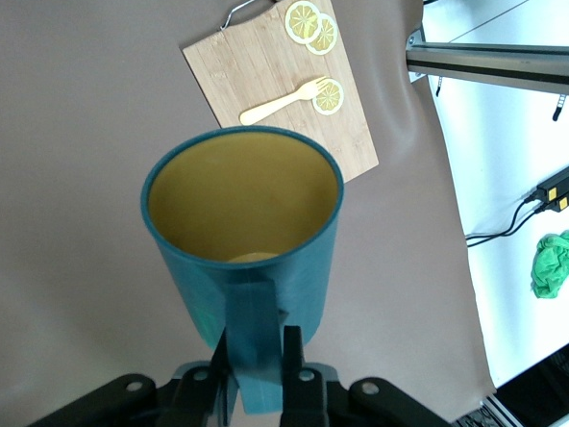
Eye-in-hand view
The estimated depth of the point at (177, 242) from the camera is 0.184 m.
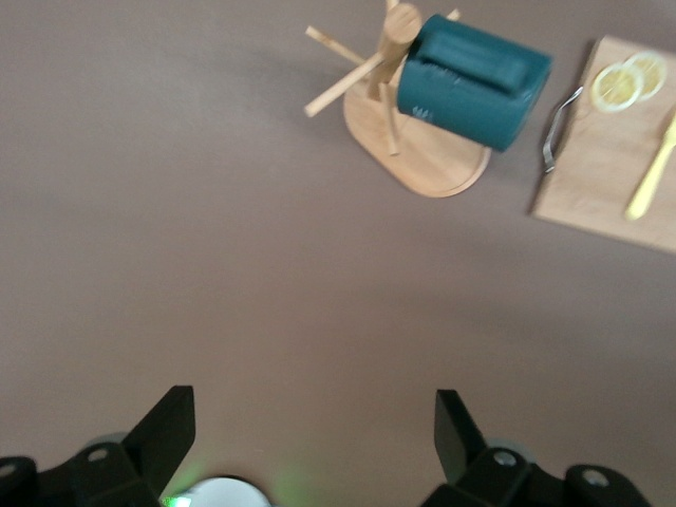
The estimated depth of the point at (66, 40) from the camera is 0.543 m.
